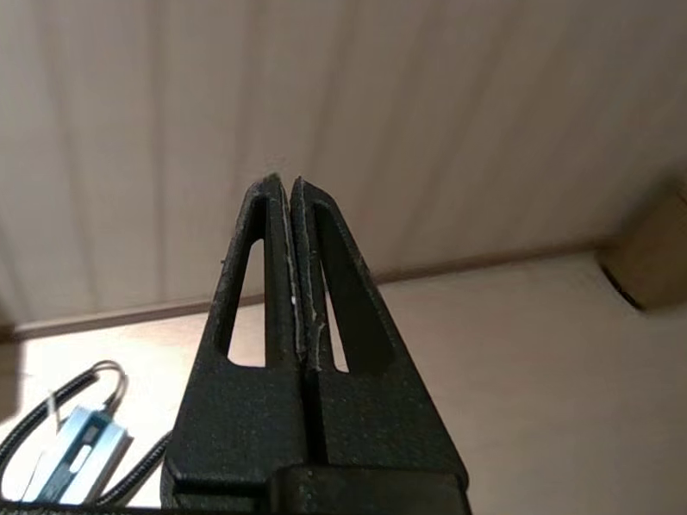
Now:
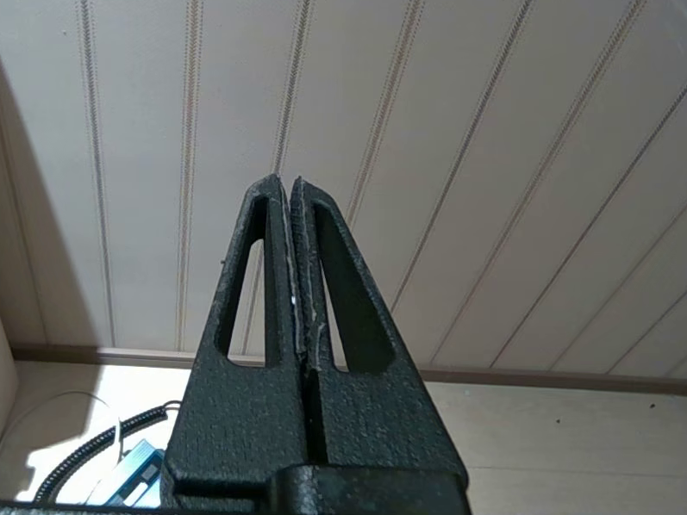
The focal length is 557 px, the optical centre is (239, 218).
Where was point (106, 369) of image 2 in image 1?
[29, 345]
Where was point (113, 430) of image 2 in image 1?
[46, 402]
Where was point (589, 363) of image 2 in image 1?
[475, 249]
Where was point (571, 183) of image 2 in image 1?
[438, 92]
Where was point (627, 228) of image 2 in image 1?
[492, 125]
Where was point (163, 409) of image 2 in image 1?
[94, 371]
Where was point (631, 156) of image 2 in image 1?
[487, 59]
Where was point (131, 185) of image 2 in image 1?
[11, 160]
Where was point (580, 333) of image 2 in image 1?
[464, 225]
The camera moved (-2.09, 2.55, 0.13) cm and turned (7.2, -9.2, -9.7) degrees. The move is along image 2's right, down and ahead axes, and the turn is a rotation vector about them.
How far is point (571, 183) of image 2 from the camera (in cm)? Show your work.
Match in image 1: (438, 92)
Lens distortion: small
With the camera's turn undone = (438, 92) rotated by (-7.2, 9.2, 9.7) degrees = (555, 202)
Parallax in y = 202 − 183 = 19 px
Pixels from centre = 202 − 218 = -16 px
Depth = (focal length × move down − pixels from centre × move ahead) / parallax = (557 × 2.55 − (-16) × 0.13) / 19 = (1420.35 − (-2.08)) / 19 = 1422.43 / 19 = 74.9 cm
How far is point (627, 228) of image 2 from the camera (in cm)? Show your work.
Match in image 1: (492, 125)
Lens distortion: small
With the camera's turn undone = (492, 125) rotated by (-7.2, 9.2, 9.7) degrees = (614, 246)
Parallax in y = 246 − 228 = 18 px
Pixels from centre = 246 − 218 = 28 px
Depth = (focal length × move down − pixels from centre × move ahead) / parallax = (557 × 2.55 − 28 × 0.13) / 18 = (1420.35 − 3.64) / 18 = 1416.71 / 18 = 78.7 cm
